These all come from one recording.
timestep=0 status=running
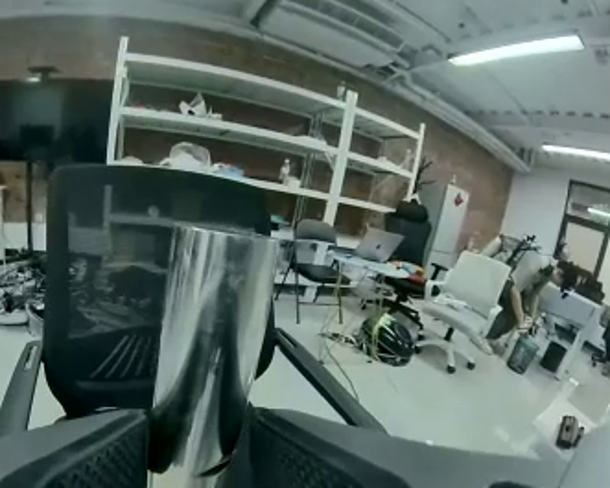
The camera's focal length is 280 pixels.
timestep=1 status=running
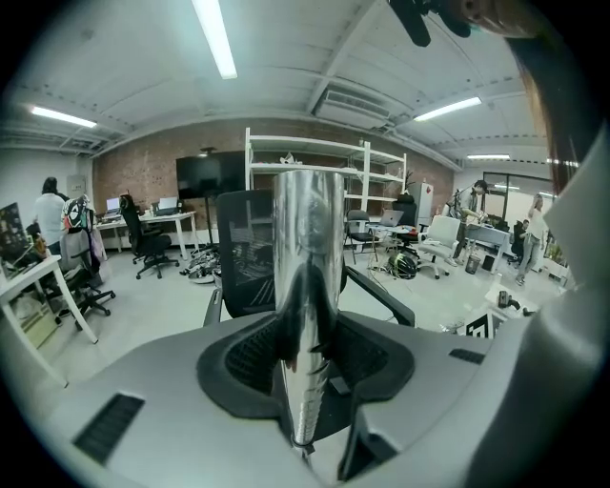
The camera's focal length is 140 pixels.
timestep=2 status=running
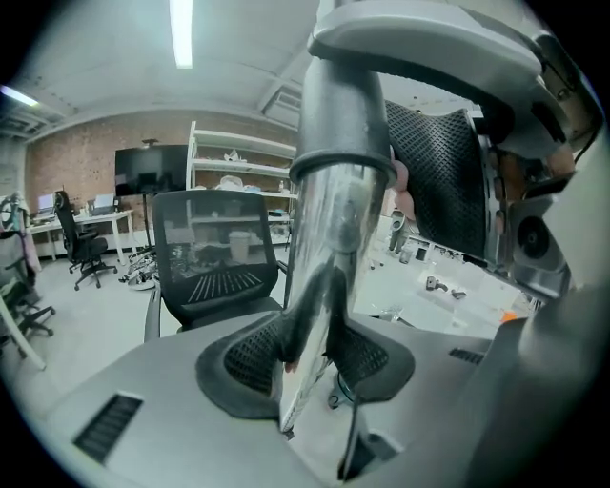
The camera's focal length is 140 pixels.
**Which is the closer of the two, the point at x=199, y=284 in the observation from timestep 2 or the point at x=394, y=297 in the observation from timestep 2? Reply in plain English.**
The point at x=199, y=284 in the observation from timestep 2, by the look of it.

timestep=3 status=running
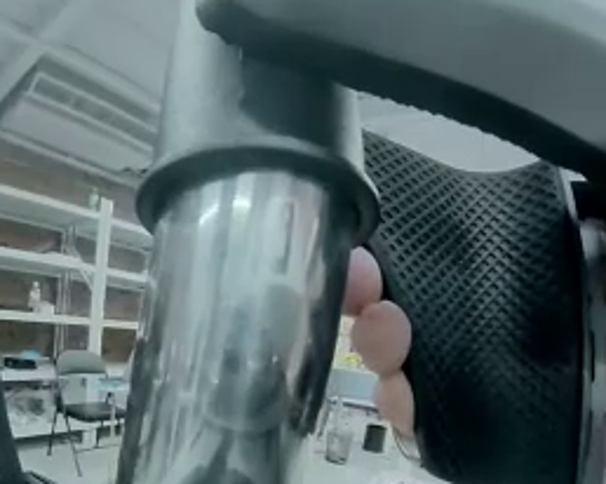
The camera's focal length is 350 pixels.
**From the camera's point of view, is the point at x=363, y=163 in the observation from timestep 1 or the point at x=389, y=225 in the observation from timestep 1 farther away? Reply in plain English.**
The point at x=363, y=163 in the observation from timestep 1, by depth.

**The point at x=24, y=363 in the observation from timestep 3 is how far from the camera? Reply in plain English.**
6.4 feet, roughly.

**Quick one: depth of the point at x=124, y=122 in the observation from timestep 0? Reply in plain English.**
It's about 7.2 feet away.

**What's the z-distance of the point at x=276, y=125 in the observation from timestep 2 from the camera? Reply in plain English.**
Estimated at 8.9 feet.

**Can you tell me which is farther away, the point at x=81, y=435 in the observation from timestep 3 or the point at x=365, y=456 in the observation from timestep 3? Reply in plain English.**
the point at x=365, y=456 in the observation from timestep 3

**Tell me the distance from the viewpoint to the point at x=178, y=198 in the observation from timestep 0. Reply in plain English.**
The point at x=178, y=198 in the observation from timestep 0 sits about 1.8 feet away.

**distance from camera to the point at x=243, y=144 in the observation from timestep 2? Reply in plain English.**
It's 7.4 feet away.

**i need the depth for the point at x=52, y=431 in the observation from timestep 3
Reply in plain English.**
6.2 feet.

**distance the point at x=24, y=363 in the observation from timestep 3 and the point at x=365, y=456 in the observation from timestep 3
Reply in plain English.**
It's about 11.2 feet.

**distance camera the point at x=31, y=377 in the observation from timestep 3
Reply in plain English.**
Maybe 6.1 feet.

